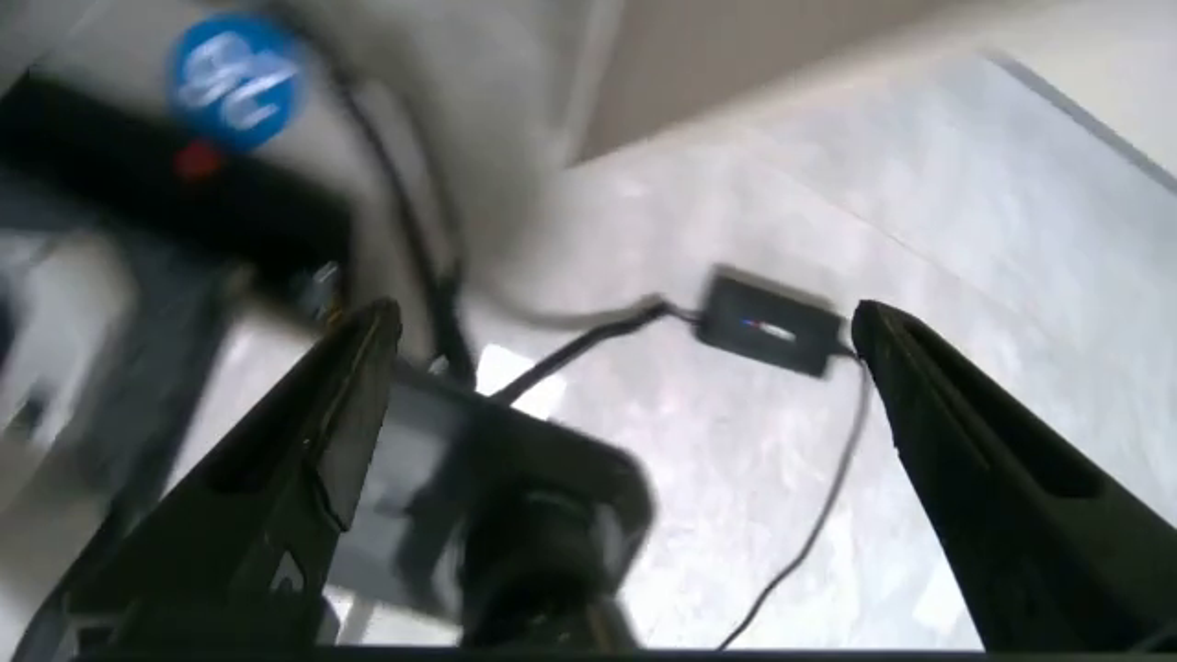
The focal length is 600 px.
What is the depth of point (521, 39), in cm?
74.4
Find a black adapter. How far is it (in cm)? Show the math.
Pixel: (762, 324)
Opposite edges: (764, 361), (785, 294)
Size in pixels = √((785 − 764)² + (361 − 294)²) = 70 px
Real size ≈ 9.6 cm
Depth = focal length × real size ÷ size in pixels = 600 × 9.6 ÷ 70 = 82.3 cm
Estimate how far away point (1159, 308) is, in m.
1.00
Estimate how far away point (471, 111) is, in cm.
75.3
